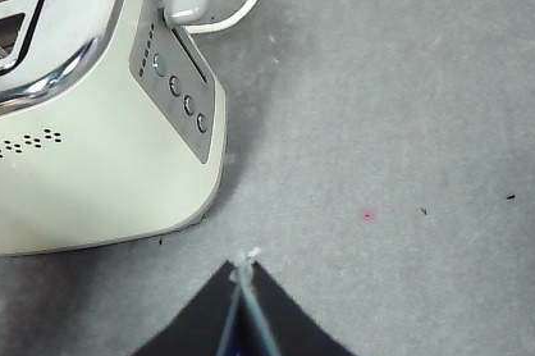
If the picture were rotated 270 degrees clockwise, would the toaster appear below or above the button at (159, 65)? below
If the button at (159, 65) stays put and the toaster is nudged sideways toward it, is the toaster nudged left or right? right
